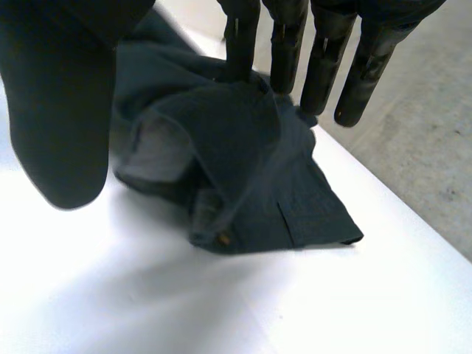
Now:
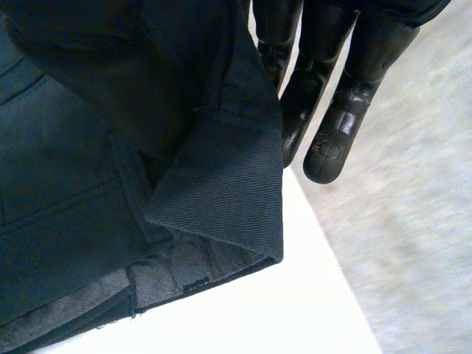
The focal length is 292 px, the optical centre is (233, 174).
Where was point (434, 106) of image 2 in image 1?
out of view
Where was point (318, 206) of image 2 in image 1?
[442, 223]
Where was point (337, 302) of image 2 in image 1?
out of view
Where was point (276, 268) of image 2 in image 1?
[438, 297]
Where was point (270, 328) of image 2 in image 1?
out of view
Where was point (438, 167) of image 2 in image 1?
out of view
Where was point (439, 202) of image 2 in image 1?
out of view
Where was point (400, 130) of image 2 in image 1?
out of view
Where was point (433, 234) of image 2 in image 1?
out of view
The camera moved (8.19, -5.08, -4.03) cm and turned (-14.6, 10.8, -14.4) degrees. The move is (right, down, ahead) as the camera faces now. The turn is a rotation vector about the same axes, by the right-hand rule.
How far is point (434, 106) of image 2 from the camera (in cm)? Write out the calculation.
Same point in image 1: out of view, so can't triangulate
Depth ≈ 56.0 cm
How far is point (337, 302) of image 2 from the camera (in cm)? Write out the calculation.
Same point in image 1: out of view, so can't triangulate
Depth ≈ 60.3 cm
